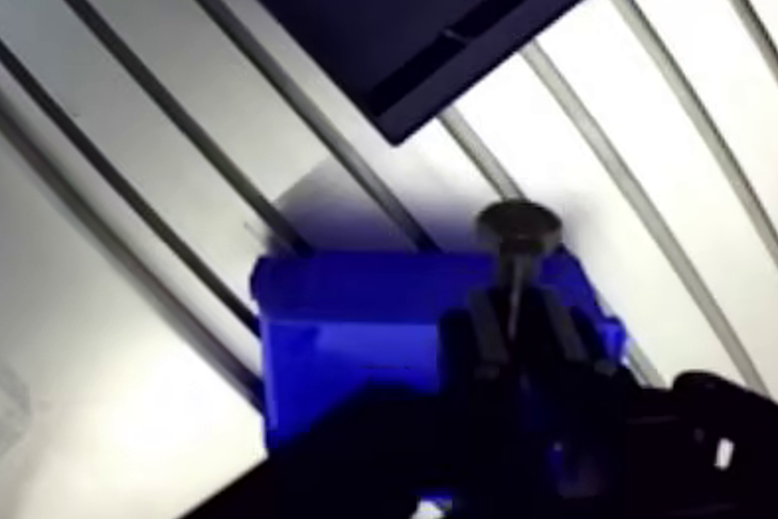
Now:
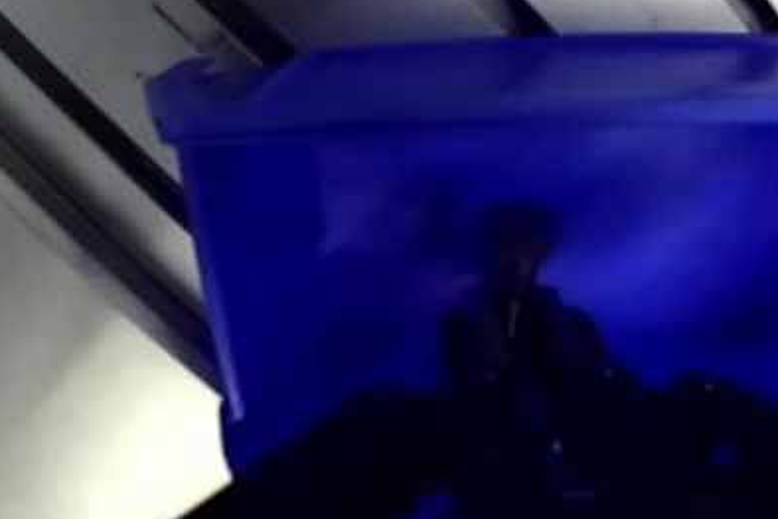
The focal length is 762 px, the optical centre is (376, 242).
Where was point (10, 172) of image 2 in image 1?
[151, 290]
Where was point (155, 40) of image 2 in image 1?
[239, 234]
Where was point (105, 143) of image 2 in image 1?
[205, 278]
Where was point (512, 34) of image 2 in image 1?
[419, 249]
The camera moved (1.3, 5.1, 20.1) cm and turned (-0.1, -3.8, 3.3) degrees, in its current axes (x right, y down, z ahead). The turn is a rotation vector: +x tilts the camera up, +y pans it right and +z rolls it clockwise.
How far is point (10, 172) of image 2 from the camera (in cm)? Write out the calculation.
Match in image 1: (151, 290)
Lens distortion: too large to triangulate
Depth ≈ 19.9 cm
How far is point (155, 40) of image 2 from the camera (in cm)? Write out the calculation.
Match in image 1: (239, 234)
Lens distortion: too large to triangulate
Depth ≈ 18.7 cm
